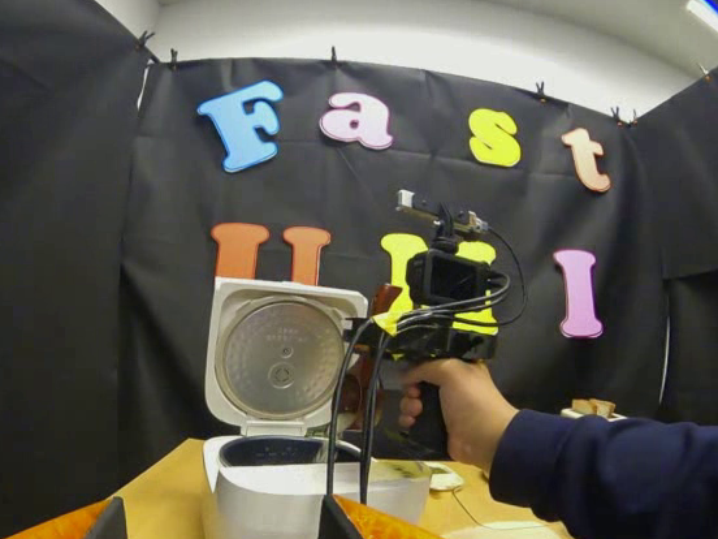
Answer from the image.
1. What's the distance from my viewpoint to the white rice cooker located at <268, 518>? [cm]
About 27.1 centimeters
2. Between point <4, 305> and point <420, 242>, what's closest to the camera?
Point <4, 305>
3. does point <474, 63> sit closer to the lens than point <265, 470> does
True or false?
False
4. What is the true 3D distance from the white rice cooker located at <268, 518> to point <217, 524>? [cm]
About 6.0 centimeters
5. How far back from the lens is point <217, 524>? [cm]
About 28.6 centimeters
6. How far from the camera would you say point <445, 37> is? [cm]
About 156.2 centimeters
